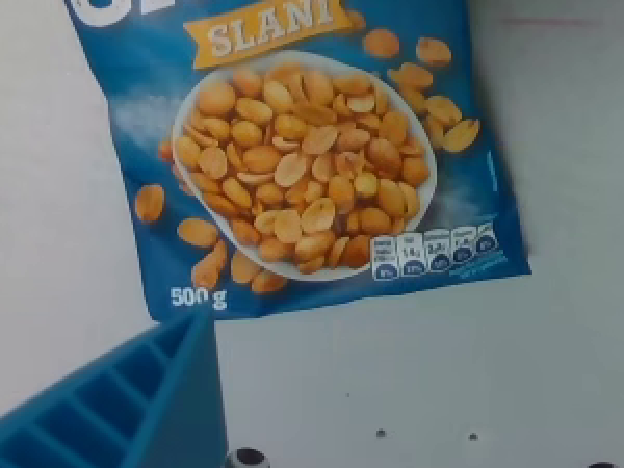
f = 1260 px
- How far do you reckon the surface at (252, 236) is from the surface at (446, 404), in cm? Roughly is fine. Spell it out.
- Ten centimetres
- Depth estimate for the surface at (53, 277), please. Answer in cm. Roughly is fine. Spell it out.
- Forty-seven centimetres
- Judging from the image, how far is the surface at (53, 277) from the surface at (9, 296), in cm? Roughly is fine. Spell it out.
- Two centimetres
- What's the distance to the surface at (9, 296) from the camera position, in cm? Roughly is fine. Spell it out.
- Forty-seven centimetres
- Is the surface at (446, 404) in excess of 100 centimetres from the lens? (Y/N)
- N
